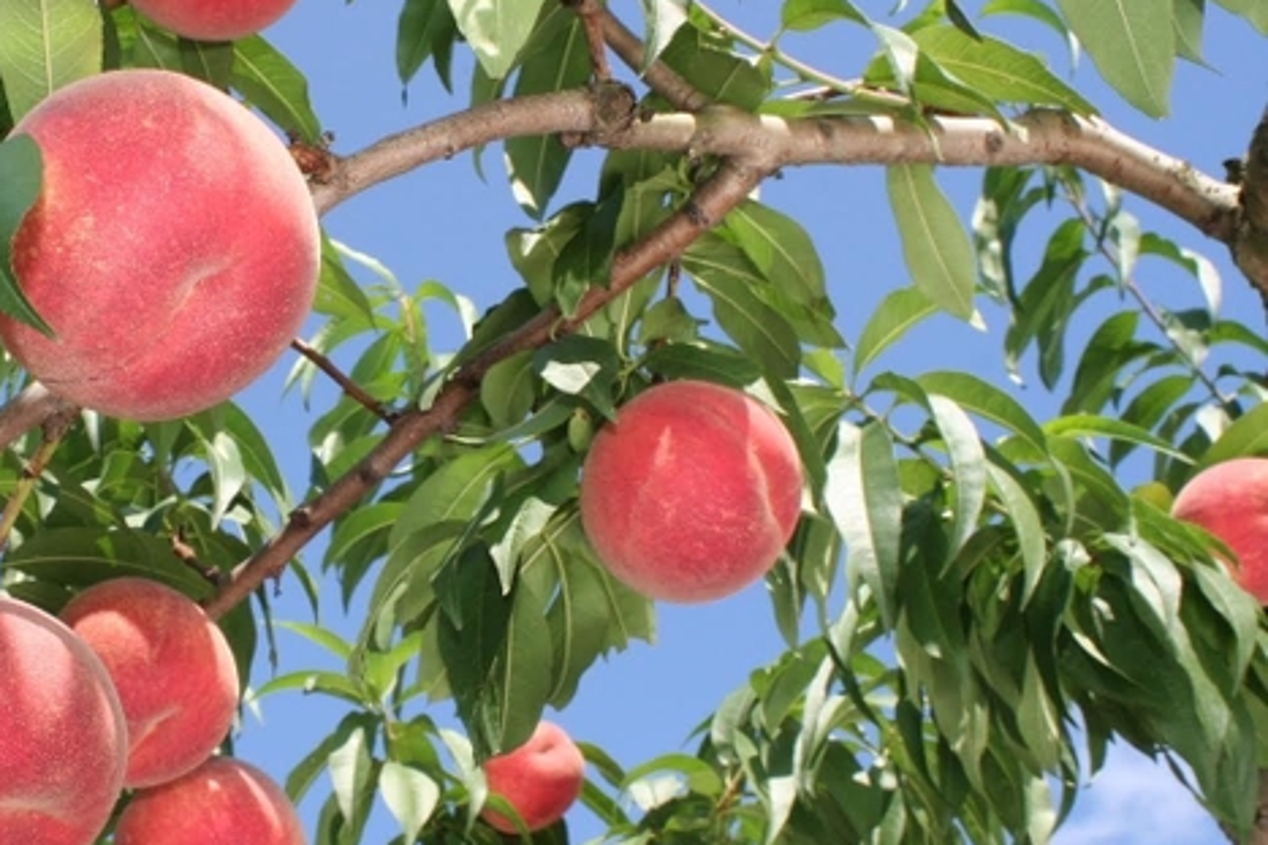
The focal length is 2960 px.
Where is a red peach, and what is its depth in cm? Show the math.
Location: (158, 245)
Edge pixels: (156, 419), (161, 72)
Span in pixels = sqrt((161 - 156)^2 + (419 - 72)^2) = 347 px
Real span: about 8.0 cm
Depth = focal length * real span / span in pixels = 2960 * 8.0 / 347 = 68.2 cm
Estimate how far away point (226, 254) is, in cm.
68.1
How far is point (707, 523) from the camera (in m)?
0.877
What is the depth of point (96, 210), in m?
0.664
